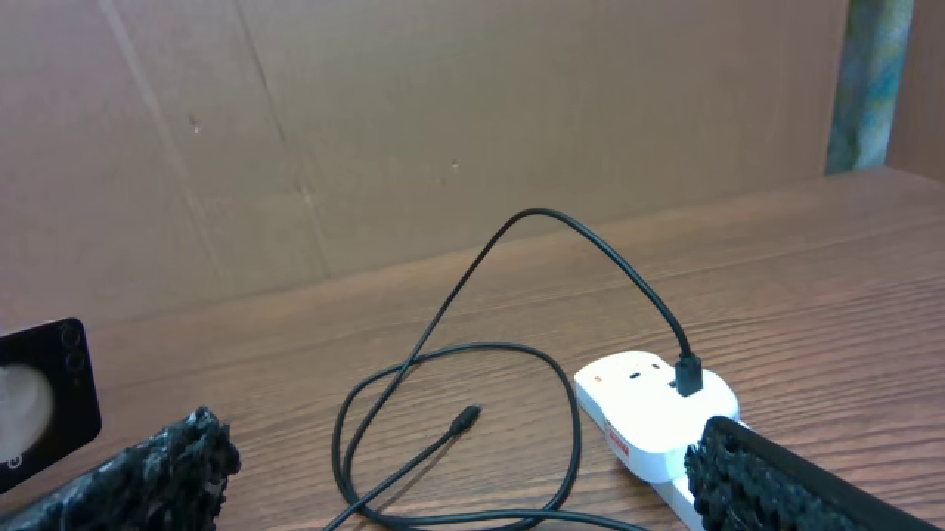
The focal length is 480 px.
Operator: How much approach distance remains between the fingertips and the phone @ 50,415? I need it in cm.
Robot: Around 11 centimeters forward.
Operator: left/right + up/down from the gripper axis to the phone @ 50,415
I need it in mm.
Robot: Go 209 millimeters to the left and 96 millimeters down.
